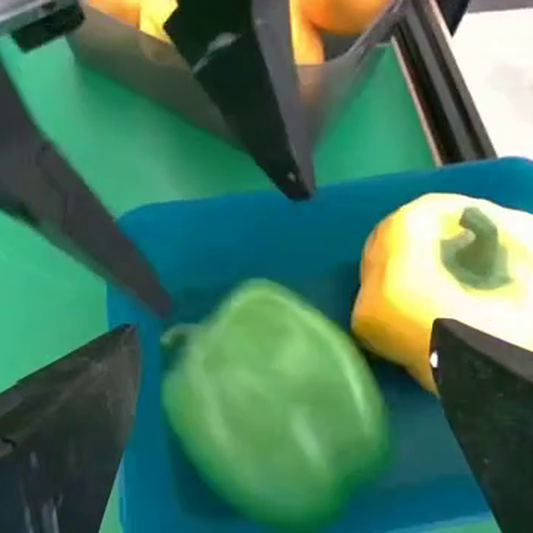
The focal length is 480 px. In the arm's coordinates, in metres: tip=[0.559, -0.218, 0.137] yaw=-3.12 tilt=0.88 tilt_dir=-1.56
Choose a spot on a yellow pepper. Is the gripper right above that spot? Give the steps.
Yellow pepper: at (465, 259)
Going straight down, the gripper lands at: (261, 397)
Gap right in the image ~ 0.069 m
Gap up in the image ~ 0.044 m
Image right, in the arm's axes = (cos(yaw), sin(yaw)) = (cos(-3.12), sin(-3.12)) = (-1.000, -0.022)
Image up, in the arm's axes = (-sin(yaw), cos(yaw)) = (0.022, -1.000)
Move = gap right * image right + gap up * image up = 0.069 * (-1.000, -0.022) + 0.044 * (0.022, -1.000) = (-0.068, -0.046) m
Goal = tip + move = (0.559, -0.218) + (-0.068, -0.046) = (0.491, -0.264) m
Length of the move = sqrt((-0.068)**2 + (-0.046)**2) = 0.082 m
Lined up (within 0.02 m)? 0.082 >= 0.02, so no
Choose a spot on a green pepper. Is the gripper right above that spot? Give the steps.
Green pepper: at (271, 399)
Going straight down, the gripper lands at: (261, 397)
Gap right in the image ~ 0.003 m
Gap up in the image ~ 0.000 m
Image right, in the arm's axes = (cos(yaw), sin(yaw)) = (cos(-3.12), sin(-3.12)) = (-1.000, -0.022)
Image up, in the arm's axes = (-sin(yaw), cos(yaw)) = (0.022, -1.000)
Move = gap right * image right + gap up * image up = 0.003 * (-1.000, -0.022) + 0.000 * (0.022, -1.000) = (-0.003, 0.000) m
Goal = tip + move = (0.559, -0.218) + (-0.003, 0.000) = (0.556, -0.218) m
Length of the move = sqrt((-0.003)**2 + 0.000**2) = 0.003 m
Lined up (within 0.02 m)? 0.003 < 0.02, so yes
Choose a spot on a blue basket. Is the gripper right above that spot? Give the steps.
Blue basket: at (219, 242)
Going straight down, the gripper lands at: (261, 397)
Gap right in the image ~ -0.014 m
Gap up in the image ~ 0.076 m
Image right, in the arm's axes = (cos(yaw), sin(yaw)) = (cos(-3.12), sin(-3.12)) = (-1.000, -0.022)
Image up, in the arm's axes = (-sin(yaw), cos(yaw)) = (0.022, -1.000)
Move = gap right * image right + gap up * image up = -0.014 * (-1.000, -0.022) + 0.076 * (0.022, -1.000) = (0.016, -0.076) m
Goal = tip + move = (0.559, -0.218) + (0.016, -0.076) = (0.575, -0.294) m
Length of the move = sqrt(0.016**2 + (-0.076)**2) = 0.078 m
Lined up (within 0.02 m)? 0.078 >= 0.02, so no
